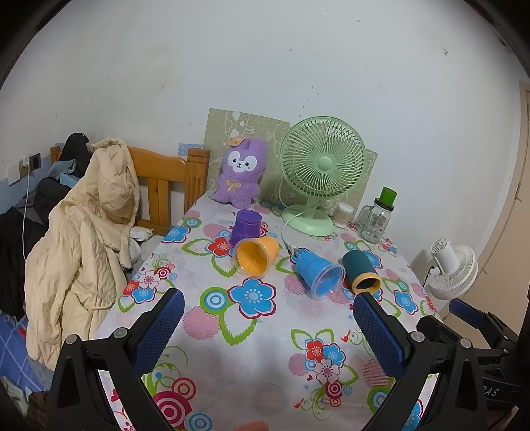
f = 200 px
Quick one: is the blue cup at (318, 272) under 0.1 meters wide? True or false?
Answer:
True
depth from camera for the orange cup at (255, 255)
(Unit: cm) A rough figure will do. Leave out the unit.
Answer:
40
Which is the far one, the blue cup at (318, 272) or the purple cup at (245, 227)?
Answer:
purple cup
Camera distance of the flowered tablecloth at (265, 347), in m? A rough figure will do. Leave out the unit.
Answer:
0.26
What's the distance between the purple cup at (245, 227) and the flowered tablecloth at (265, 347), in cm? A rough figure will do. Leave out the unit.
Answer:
24
